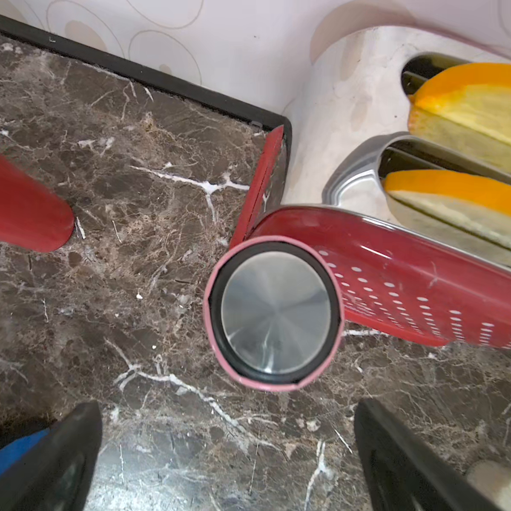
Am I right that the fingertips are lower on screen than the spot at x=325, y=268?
yes
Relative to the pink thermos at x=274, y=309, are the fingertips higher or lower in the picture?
lower
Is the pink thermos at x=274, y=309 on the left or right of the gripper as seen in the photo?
right
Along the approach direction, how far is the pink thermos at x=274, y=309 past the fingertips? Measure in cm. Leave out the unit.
4.0
